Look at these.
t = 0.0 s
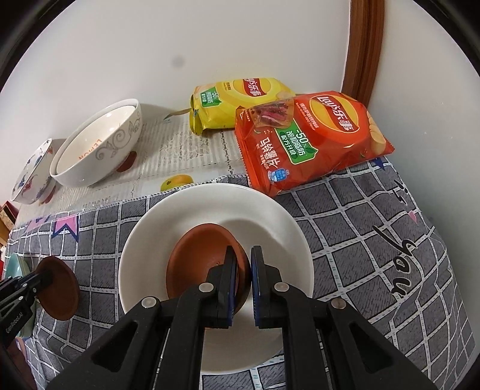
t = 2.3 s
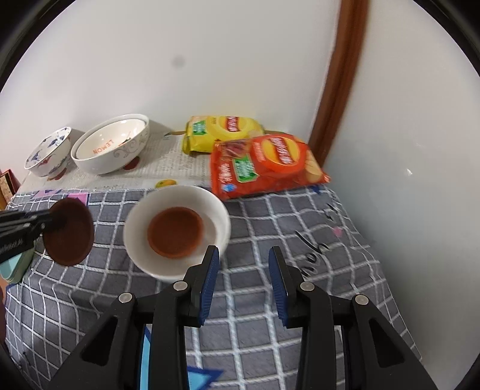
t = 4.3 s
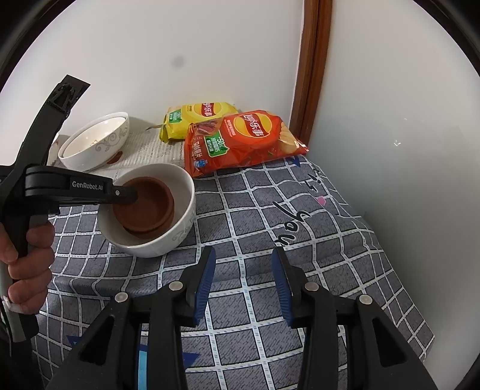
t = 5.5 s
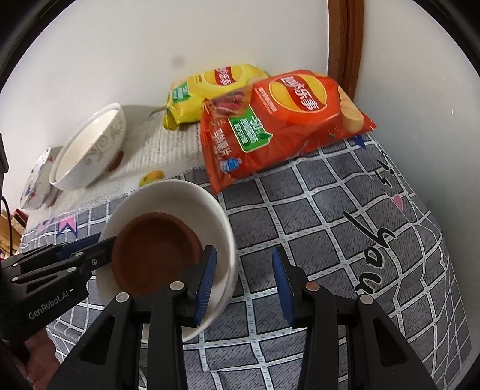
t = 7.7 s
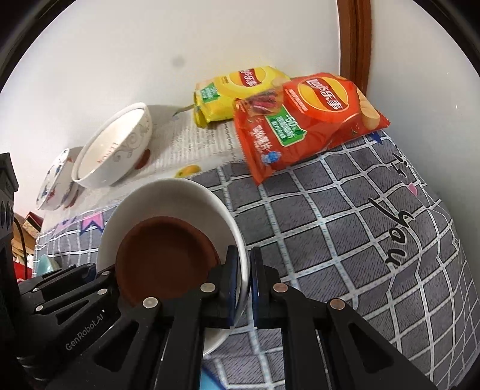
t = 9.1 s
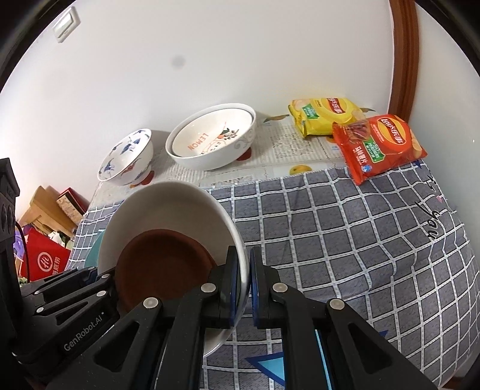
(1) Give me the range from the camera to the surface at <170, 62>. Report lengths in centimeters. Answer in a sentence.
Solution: I'd say 30.9 centimeters.
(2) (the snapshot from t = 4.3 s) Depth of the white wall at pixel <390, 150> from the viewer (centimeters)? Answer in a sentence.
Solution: The depth is 24.9 centimeters.
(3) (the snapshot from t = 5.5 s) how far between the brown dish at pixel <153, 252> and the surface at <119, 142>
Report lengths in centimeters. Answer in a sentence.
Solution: It's about 22.8 centimeters.
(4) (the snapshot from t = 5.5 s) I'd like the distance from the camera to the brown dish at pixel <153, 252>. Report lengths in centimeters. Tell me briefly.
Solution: 12.6 centimeters or so.
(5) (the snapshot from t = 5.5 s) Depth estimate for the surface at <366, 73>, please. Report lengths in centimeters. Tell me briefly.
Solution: Close to 25.0 centimeters.
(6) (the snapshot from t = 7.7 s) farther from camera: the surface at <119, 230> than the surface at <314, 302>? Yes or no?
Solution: Yes
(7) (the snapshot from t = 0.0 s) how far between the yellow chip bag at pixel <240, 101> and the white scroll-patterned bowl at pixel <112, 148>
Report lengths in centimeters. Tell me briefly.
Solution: Looks like 18.9 centimeters.
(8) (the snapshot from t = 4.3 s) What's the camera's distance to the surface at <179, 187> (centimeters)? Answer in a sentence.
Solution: That's 22.1 centimeters.
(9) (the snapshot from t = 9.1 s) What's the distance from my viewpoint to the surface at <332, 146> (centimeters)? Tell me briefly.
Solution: Maybe 33.3 centimeters.
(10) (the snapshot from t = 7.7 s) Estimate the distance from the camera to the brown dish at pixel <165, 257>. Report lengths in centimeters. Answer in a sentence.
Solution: Its depth is about 11.3 centimeters.
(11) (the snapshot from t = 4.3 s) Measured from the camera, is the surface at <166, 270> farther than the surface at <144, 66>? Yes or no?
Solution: No
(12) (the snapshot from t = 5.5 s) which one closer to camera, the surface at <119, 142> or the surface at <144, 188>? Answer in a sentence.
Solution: The surface at <144, 188> is closer to the camera.
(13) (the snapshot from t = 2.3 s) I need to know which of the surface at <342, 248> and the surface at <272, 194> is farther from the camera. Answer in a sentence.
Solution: The farther one is the surface at <272, 194>.
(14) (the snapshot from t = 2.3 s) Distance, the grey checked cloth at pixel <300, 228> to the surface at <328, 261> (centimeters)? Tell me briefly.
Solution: Just about 7.2 centimeters.
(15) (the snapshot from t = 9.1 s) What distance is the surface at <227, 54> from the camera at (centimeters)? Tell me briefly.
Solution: Roughly 31.1 centimeters.
